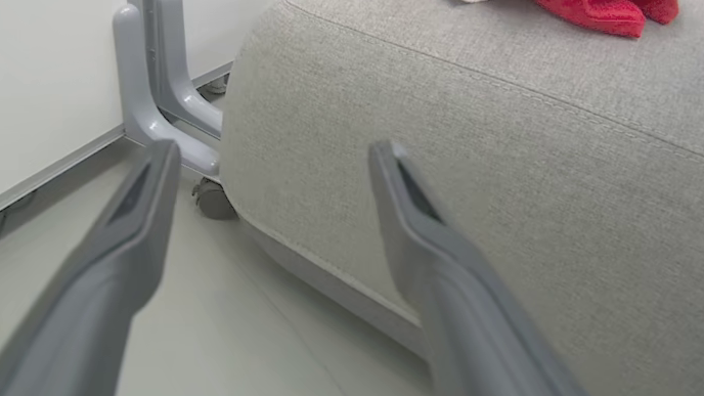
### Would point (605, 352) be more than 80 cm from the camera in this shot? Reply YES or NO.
NO.

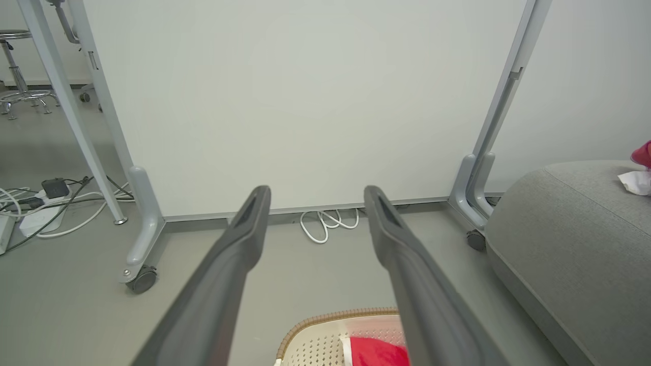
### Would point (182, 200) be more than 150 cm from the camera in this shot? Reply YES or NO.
NO.

